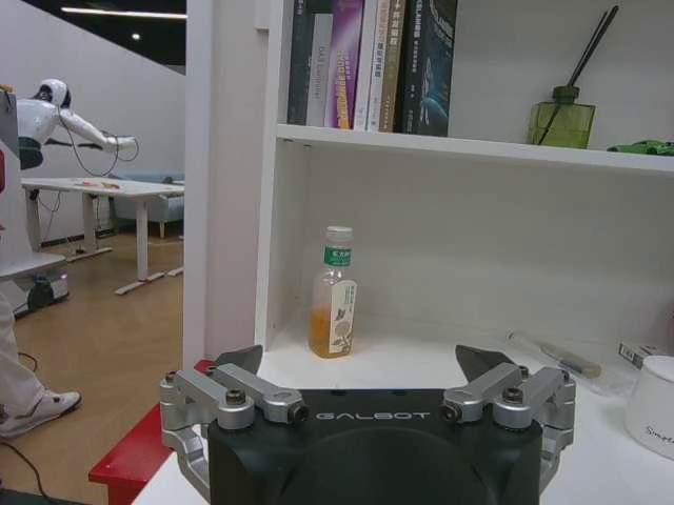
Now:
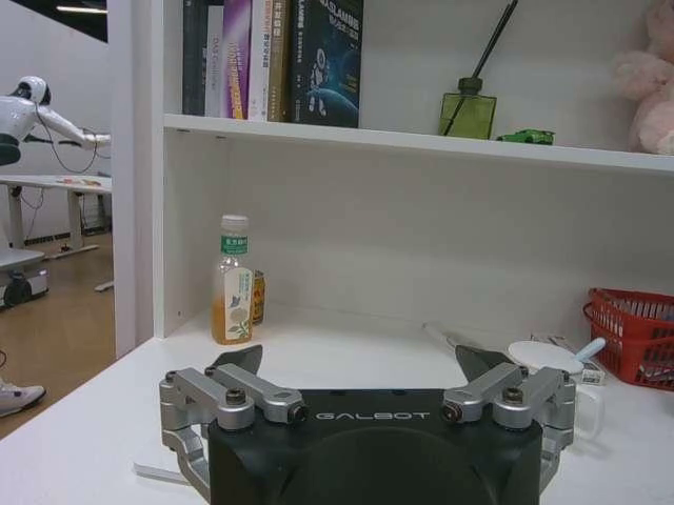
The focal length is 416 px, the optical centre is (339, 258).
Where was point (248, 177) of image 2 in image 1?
[328, 185]
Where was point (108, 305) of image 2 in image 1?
[130, 309]
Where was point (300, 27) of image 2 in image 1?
[416, 37]
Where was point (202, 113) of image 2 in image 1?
[304, 122]
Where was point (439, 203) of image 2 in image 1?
[526, 212]
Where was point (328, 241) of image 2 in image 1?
[409, 250]
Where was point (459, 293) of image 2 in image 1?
[543, 302]
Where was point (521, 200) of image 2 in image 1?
[610, 209]
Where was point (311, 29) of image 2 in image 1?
[424, 39]
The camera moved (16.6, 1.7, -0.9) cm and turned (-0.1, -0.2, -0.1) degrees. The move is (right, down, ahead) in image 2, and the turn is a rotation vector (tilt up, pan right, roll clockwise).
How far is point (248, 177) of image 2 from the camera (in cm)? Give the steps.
Match in image 1: (328, 185)
Lens distortion: small
Without the rotation = (328, 185) rotated by (0.1, 0.2, 0.1) degrees = (330, 184)
Parallax in x = 330 - 248 = 82 px
Pixels from centre = 330 - 339 = -9 px
Depth = (focal length * move right - pixels from centre * move ahead) / parallax = (416 * 16.6 - (-9) * (-0.9)) / 82 = (6905.6 - 8.1) / 82 = 6897.5 / 82 = 84.1 cm
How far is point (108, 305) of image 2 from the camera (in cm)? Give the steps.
Match in image 1: (130, 309)
Lens distortion: small
Without the rotation = (130, 309) rotated by (0.1, 0.2, 0.1) degrees = (132, 308)
Parallax in x = 132 - 108 = 24 px
Pixels from centre = 132 - 339 = -207 px
Depth = (focal length * move right - pixels from centre * move ahead) / parallax = (416 * 16.6 - (-207) * (-0.9)) / 24 = (6905.6 - 186.3) / 24 = 6719.3 / 24 = 280.0 cm
